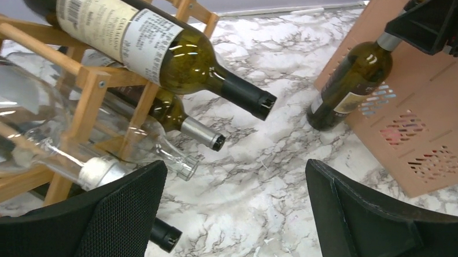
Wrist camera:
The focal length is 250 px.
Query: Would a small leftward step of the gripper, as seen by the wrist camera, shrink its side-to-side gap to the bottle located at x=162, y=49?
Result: yes
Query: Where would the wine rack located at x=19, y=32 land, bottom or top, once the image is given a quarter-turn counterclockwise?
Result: bottom
